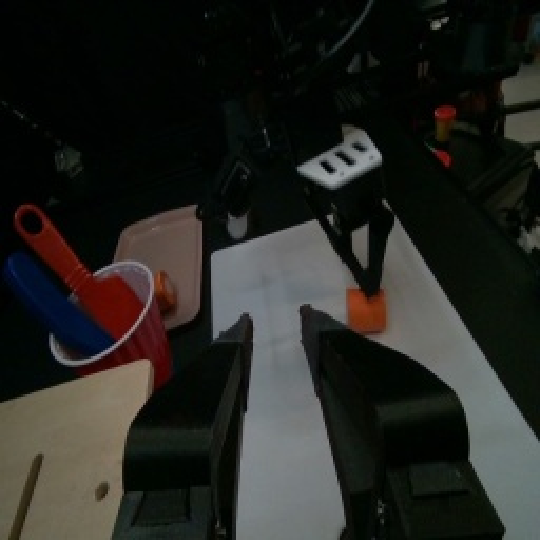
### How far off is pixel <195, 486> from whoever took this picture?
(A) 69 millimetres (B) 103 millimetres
(A) 69 millimetres

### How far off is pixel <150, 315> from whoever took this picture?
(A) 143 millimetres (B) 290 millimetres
(B) 290 millimetres

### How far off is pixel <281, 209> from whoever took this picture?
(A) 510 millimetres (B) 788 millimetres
(A) 510 millimetres

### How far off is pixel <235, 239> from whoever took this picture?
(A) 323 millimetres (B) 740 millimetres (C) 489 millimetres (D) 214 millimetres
(C) 489 millimetres

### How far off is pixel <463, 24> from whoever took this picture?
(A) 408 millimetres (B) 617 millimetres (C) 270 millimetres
(B) 617 millimetres

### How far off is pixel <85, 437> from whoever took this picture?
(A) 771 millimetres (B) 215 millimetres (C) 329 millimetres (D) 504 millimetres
(B) 215 millimetres

